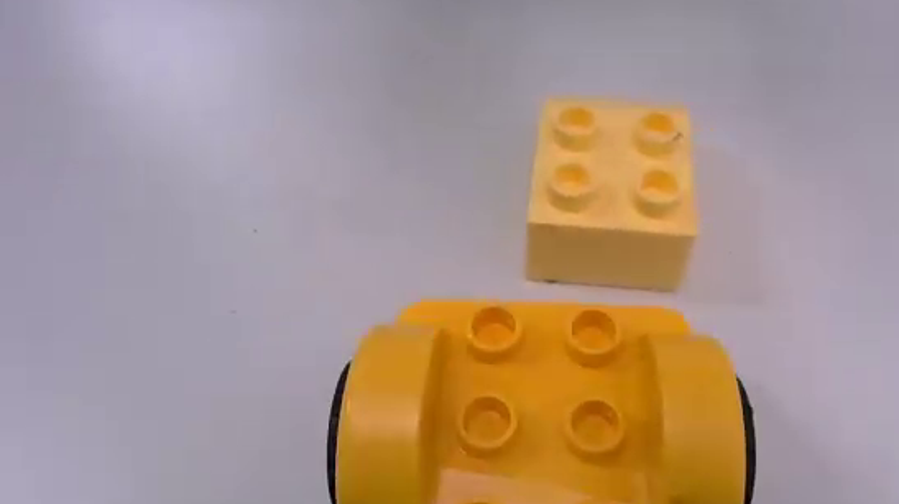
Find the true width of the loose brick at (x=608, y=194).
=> around 32 mm
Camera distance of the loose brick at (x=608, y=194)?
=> around 125 mm
